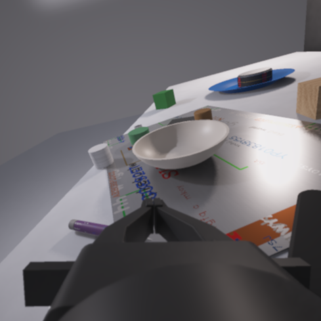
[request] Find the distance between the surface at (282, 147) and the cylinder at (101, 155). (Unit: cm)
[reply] As the crow flies, the surface at (282, 147) to the cylinder at (101, 155) is 24.5 cm.
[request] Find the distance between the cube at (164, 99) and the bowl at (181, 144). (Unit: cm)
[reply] As the crow flies, the cube at (164, 99) to the bowl at (181, 144) is 33.4 cm.
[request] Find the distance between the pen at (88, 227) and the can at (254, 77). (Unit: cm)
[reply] As the crow flies, the pen at (88, 227) to the can at (254, 77) is 55.1 cm.
